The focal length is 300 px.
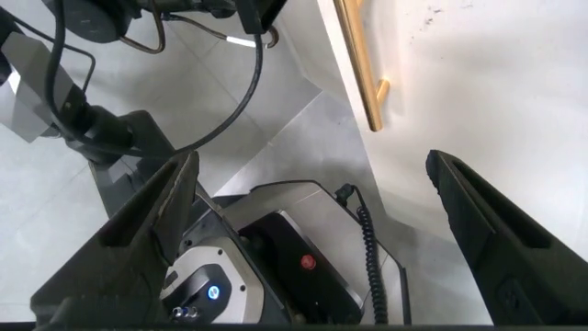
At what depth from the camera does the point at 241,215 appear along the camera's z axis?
2.427ft

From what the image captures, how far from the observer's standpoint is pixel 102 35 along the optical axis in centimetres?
38.8

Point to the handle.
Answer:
(362, 63)

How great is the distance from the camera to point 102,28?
1.240 feet
